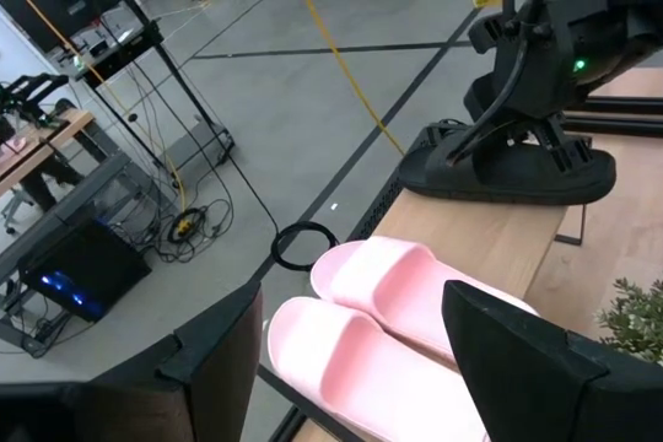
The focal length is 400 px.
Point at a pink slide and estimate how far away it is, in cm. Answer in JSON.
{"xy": [379, 275], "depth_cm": 40.2}
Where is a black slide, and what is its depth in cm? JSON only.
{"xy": [519, 173], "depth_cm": 46.0}
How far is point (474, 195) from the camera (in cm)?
48.0
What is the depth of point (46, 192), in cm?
229.5
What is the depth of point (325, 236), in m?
1.84
